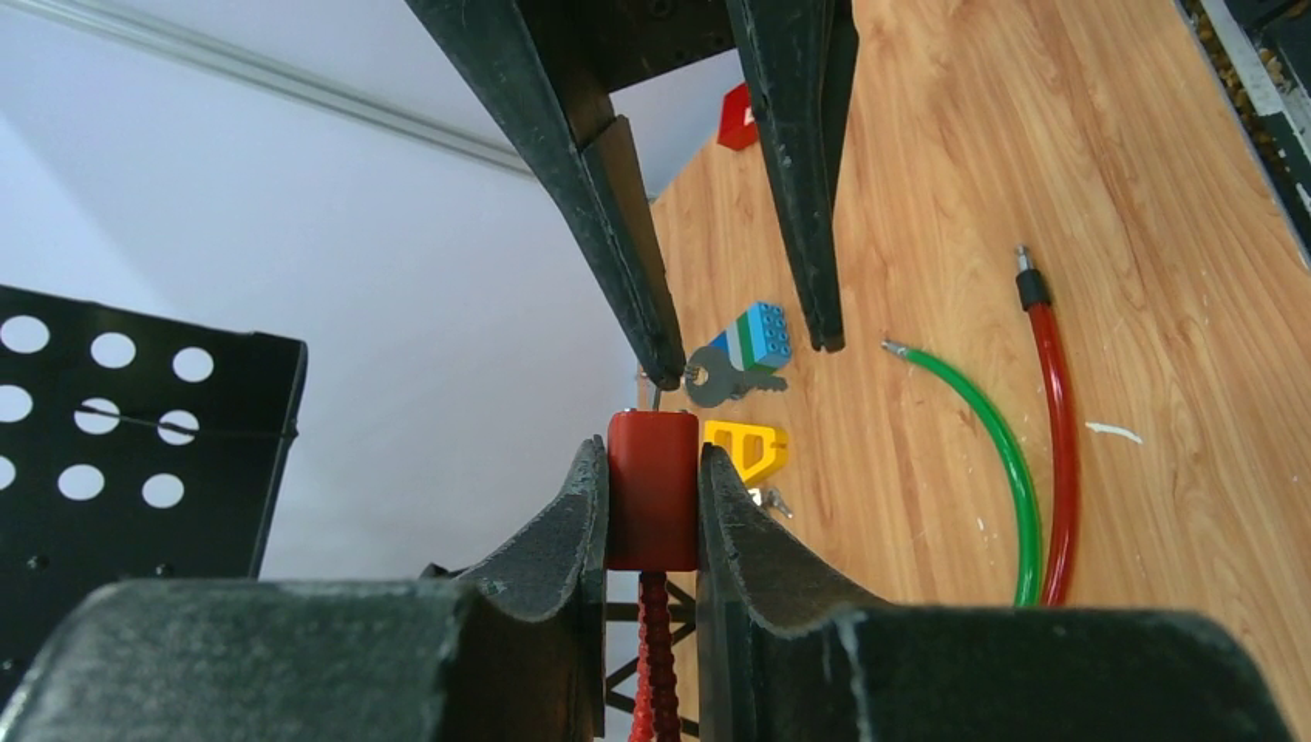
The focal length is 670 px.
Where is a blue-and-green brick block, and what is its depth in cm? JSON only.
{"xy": [753, 340], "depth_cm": 67.9}
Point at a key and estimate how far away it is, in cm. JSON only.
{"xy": [716, 385], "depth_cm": 73.3}
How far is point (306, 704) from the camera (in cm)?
3.1
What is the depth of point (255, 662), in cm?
3.2
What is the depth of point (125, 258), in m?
0.711
